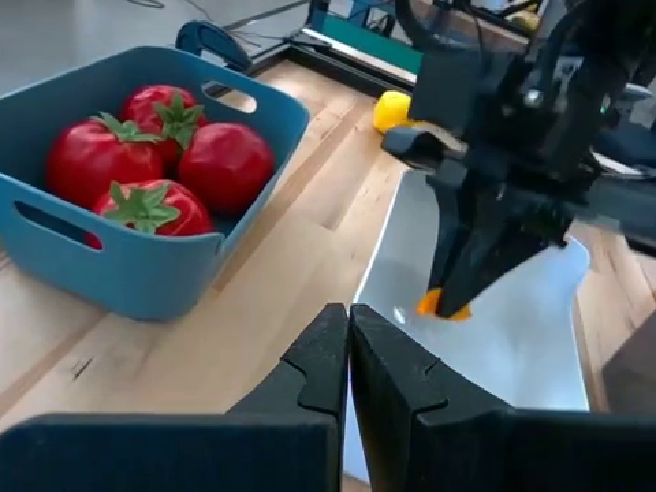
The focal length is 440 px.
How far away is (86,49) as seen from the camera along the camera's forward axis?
2456mm

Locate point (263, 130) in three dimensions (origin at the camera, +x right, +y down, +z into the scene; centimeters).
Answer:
(-5.3, -9.3, 35.6)

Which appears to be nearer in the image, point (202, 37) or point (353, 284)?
point (353, 284)

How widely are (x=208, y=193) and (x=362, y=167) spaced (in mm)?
211

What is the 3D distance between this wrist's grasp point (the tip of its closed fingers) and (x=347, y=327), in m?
0.020

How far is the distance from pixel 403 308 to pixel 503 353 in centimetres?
7.7

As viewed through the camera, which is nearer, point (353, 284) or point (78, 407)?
point (78, 407)

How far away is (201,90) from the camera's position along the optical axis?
356 mm

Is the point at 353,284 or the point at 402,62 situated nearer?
the point at 353,284

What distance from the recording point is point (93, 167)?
0.810 ft

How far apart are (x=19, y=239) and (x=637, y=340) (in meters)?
0.400

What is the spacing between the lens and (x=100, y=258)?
0.683 ft

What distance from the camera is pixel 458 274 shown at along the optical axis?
259 mm

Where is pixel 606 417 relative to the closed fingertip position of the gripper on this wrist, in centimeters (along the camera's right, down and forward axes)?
(1.7, -0.6, -7.4)

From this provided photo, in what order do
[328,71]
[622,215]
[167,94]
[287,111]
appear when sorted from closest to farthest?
[622,215], [167,94], [287,111], [328,71]

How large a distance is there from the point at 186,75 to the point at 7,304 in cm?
21.5

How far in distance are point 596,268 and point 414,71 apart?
47.93 inches

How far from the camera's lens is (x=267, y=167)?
31.2 cm

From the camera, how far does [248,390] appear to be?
239 mm

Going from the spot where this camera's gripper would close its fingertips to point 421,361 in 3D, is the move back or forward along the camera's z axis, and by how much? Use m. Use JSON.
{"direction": "back", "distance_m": 0.036}

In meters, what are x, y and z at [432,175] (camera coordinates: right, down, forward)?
(0.063, -0.042, 0.270)

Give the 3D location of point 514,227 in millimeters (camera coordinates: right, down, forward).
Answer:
(101, -10, 244)

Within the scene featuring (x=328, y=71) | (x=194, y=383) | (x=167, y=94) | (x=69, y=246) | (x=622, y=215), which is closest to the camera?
(x=622, y=215)

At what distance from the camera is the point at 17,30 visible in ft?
7.731

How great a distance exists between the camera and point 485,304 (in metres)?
0.339

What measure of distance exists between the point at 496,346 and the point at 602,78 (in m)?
0.181

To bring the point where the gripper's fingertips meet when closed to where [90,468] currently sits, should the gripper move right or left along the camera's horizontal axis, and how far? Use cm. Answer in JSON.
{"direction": "left", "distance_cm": 2.5}
